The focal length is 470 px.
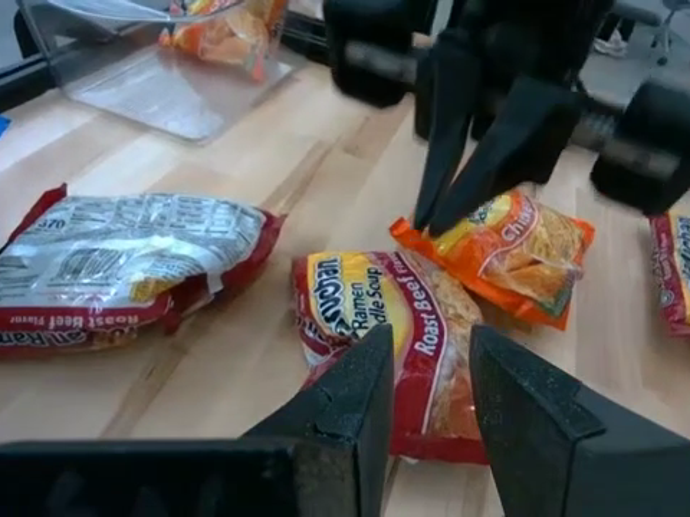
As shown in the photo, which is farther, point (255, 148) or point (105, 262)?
point (255, 148)

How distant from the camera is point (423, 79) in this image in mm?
212

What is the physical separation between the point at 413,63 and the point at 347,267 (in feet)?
0.359

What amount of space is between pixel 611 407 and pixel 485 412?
0.100 feet

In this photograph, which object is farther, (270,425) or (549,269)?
(549,269)

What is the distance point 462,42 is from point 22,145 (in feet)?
1.044

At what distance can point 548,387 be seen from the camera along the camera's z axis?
0.070m

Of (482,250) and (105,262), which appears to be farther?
(482,250)

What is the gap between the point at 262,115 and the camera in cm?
42.7

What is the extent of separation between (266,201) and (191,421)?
0.168 meters

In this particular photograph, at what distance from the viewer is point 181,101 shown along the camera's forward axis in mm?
419

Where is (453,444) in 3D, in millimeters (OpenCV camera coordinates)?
(47, 80, 196)

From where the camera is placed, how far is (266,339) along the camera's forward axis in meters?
0.262

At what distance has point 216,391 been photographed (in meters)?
0.238

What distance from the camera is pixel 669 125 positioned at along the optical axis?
17.9 centimetres

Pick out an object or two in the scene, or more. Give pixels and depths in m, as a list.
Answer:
- red-pink packet [424, 342]: 0.215 m
- orange packet [523, 259]: 0.280 m

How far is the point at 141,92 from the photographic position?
0.418 m

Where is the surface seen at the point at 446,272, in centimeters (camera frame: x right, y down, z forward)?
(6.0, 0.8, 27.2)
